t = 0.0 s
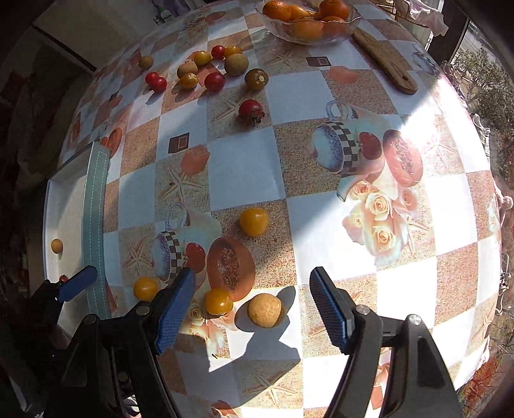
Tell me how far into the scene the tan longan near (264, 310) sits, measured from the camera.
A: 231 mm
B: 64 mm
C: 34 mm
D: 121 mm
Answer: D: 121 mm
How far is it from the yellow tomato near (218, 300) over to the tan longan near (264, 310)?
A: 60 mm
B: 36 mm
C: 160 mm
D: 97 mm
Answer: B: 36 mm
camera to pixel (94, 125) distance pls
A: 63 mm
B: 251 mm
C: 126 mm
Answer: B: 251 mm
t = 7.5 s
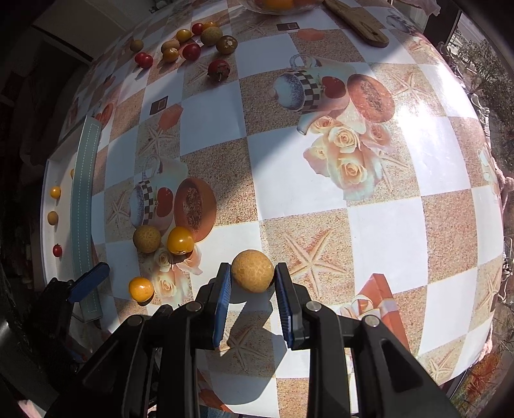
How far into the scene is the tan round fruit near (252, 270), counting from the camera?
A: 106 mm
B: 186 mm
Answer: A: 106 mm
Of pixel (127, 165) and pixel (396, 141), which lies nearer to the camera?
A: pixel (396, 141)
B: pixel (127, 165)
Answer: A: pixel (396, 141)
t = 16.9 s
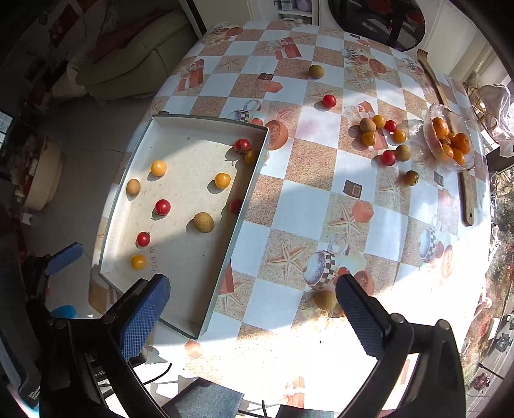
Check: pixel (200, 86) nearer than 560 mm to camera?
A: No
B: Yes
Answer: B: Yes
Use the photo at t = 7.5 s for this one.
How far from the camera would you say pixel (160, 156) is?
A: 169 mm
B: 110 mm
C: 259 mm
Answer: A: 169 mm
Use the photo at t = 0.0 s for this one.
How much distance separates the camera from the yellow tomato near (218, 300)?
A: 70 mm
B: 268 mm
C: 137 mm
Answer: C: 137 mm
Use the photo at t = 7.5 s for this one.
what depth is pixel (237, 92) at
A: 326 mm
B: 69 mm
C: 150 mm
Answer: C: 150 mm
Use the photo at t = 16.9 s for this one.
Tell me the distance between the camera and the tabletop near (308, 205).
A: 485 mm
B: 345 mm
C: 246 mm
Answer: C: 246 mm
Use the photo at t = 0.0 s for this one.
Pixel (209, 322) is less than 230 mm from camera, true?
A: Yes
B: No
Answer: A: Yes
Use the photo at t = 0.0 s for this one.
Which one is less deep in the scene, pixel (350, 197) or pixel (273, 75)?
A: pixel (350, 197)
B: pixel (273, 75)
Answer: A: pixel (350, 197)
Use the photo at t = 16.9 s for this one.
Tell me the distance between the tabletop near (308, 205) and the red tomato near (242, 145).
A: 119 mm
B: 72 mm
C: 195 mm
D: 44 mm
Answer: A: 119 mm
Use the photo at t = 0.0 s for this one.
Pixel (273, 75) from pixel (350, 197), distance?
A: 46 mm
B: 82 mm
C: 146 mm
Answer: C: 146 mm
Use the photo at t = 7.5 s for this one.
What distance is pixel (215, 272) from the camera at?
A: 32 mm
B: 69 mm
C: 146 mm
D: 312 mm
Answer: C: 146 mm
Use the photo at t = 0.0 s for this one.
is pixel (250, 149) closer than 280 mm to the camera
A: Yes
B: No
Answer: A: Yes
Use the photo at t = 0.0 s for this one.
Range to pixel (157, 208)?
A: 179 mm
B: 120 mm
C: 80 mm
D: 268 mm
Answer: A: 179 mm
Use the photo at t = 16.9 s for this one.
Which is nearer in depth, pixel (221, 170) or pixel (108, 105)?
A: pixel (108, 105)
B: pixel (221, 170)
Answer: B: pixel (221, 170)
